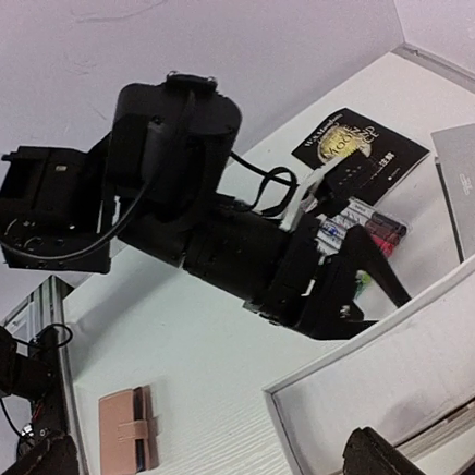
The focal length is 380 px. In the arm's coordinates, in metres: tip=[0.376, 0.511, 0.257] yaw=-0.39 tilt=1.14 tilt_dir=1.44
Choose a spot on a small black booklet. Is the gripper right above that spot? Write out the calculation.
Small black booklet: pixel (386, 157)
Spot straight below the gripper: (360, 466)
Offset right in the picture ≈ 0.102 m
Offset up in the picture ≈ 0.325 m
Picture right, in the arm's axes = (cos(yaw), sin(yaw)) = (cos(-0.39), sin(-0.39)) = (0.925, -0.380)
Picture up, in the arm's axes = (-sin(yaw), cos(yaw)) = (0.380, 0.925)
Move = offset right · picture right + offset up · picture up = 0.102 · (0.925, -0.380) + 0.325 · (0.380, 0.925) = (0.218, 0.262) m
Target = tip + move = (0.376, 0.511) + (0.218, 0.262) = (0.594, 0.773) m
Distance to move = √(0.218² + 0.262²) = 0.341 m
Lined up (within 0.02 m)? 0.341 ≥ 0.02, so no
